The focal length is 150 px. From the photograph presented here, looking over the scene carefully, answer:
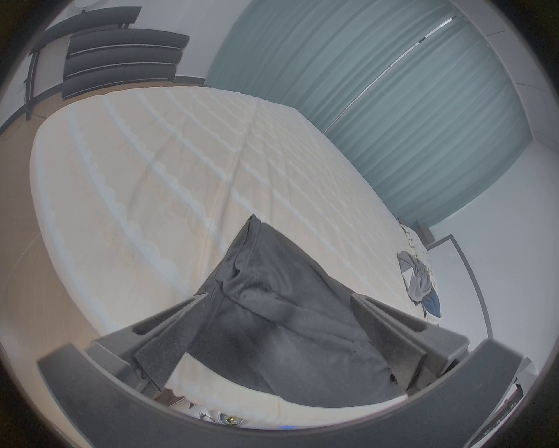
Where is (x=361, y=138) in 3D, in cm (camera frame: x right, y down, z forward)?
(80.1, -82.6, 121.2)

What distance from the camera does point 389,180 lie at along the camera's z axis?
1.331m

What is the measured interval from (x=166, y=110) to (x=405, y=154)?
5.862 ft

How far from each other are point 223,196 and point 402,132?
170.2 cm

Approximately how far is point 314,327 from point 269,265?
10.2 cm

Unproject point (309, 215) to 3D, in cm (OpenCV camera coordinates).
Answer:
(6.7, -1.9, 32.1)

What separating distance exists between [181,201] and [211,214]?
4.2 cm

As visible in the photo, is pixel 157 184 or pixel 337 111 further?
pixel 337 111

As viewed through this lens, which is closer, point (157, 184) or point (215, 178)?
point (157, 184)

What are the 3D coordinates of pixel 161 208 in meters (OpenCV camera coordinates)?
(-0.134, -0.018, 0.147)

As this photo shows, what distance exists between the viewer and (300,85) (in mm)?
1122

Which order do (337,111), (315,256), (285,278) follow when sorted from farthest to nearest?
(337,111) > (315,256) > (285,278)

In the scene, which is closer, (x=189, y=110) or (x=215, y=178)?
(x=215, y=178)

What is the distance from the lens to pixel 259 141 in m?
0.370

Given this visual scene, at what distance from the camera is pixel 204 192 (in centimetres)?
19.4

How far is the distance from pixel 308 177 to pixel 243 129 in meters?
0.225

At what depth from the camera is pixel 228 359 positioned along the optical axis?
10.4cm

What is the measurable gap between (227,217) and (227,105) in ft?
1.406

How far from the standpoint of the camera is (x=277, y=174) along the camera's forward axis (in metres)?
0.330

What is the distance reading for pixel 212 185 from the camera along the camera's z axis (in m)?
0.208

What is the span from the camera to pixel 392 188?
1361 mm

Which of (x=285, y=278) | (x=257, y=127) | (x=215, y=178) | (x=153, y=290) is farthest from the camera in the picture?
(x=257, y=127)

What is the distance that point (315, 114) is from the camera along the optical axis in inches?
48.95
